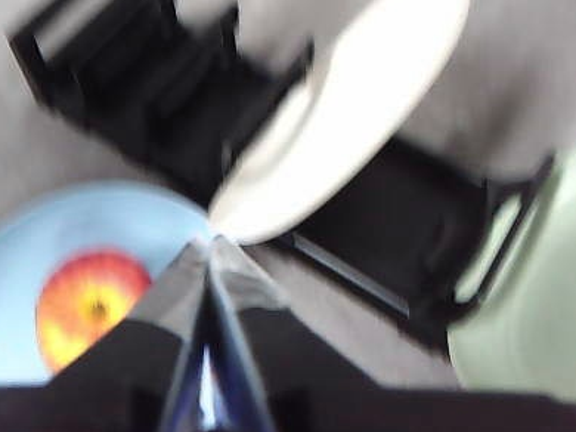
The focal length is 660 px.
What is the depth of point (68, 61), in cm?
46.3
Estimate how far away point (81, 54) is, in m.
0.432
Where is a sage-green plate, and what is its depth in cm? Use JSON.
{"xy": [572, 323], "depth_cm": 33.6}
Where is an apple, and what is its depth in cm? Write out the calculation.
Position in the image: (99, 284)
Endpoints: (37, 339), (131, 258)
Span in pixels = sqrt((131 - 37)**2 + (339 - 258)**2) = 124 px
True span ~ 6.4 cm
Distance from the camera = focal length * true span / span in pixels = 660 * 6.4 / 124 = 34.1 cm
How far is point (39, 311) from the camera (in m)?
0.348
